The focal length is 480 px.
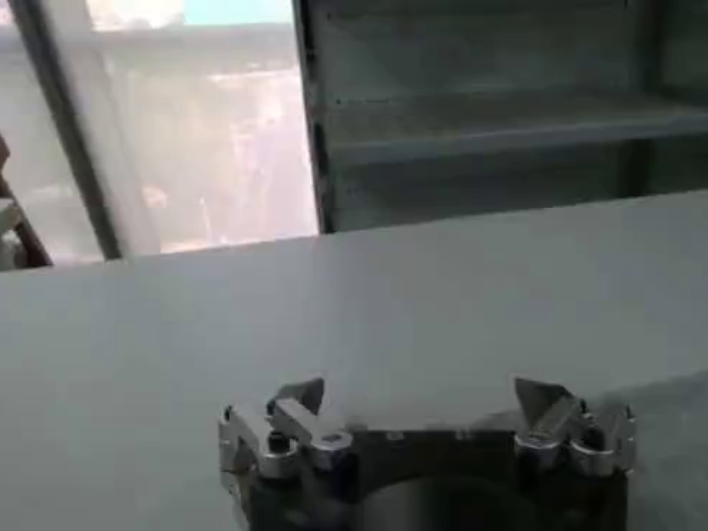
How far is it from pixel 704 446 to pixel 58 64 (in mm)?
1663

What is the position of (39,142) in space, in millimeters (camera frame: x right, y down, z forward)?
(-933, -366, 1491)

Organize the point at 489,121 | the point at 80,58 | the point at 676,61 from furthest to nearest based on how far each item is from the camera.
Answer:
1. the point at 80,58
2. the point at 676,61
3. the point at 489,121

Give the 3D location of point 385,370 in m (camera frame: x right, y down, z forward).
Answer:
(0.018, 0.057, 0.260)

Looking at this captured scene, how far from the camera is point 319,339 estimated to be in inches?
11.38

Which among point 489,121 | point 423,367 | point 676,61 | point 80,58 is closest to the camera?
point 423,367

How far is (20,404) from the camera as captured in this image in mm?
263

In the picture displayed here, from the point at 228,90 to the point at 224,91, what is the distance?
0.013m

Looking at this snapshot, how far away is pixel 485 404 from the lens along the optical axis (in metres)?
0.231

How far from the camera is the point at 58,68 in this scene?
1389 mm

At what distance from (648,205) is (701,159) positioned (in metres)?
0.933

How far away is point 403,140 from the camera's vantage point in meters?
0.934

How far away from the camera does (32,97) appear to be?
4.697 feet

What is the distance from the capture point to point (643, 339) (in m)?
0.262

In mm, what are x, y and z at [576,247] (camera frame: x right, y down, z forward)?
(177, -14, 366)

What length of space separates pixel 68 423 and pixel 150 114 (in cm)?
139.1

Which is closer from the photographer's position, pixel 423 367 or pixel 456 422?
pixel 456 422

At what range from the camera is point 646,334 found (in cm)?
26.7

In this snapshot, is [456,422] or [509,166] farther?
[509,166]

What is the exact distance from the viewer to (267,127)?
147.7cm

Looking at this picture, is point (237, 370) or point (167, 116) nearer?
point (237, 370)

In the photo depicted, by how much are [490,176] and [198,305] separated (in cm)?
117.2

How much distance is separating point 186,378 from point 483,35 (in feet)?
4.029
